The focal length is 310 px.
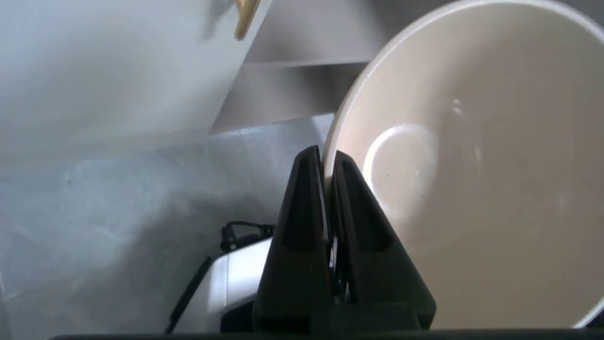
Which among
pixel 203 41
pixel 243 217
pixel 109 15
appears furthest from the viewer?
pixel 243 217

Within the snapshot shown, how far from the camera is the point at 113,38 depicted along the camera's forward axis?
28.3 cm

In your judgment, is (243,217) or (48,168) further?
(243,217)

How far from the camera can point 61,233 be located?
62.6 cm

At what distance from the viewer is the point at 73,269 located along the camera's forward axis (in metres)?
0.63

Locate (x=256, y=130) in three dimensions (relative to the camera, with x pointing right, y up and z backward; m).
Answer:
(-0.125, 0.121, -0.872)

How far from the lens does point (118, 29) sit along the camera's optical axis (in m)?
0.27

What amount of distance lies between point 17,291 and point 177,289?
29.1 cm

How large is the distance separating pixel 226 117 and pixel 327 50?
0.941ft

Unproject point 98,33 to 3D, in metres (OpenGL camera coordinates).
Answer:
(-0.179, 0.124, -0.270)

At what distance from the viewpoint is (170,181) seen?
73.9 centimetres

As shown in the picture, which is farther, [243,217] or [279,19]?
[243,217]

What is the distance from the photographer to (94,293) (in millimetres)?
639

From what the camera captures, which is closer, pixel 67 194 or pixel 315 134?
pixel 67 194

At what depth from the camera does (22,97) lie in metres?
0.33

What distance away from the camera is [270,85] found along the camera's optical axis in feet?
2.41

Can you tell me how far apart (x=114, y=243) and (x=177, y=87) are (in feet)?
1.45

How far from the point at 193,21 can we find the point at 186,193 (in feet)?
1.74

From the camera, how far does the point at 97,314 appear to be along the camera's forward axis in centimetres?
63.8

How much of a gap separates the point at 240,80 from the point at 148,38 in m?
0.41

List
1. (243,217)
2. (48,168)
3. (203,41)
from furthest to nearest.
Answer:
(243,217)
(48,168)
(203,41)

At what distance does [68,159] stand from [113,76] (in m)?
0.31

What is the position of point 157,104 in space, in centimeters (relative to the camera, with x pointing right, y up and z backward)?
(-20.8, 10.1, -44.6)
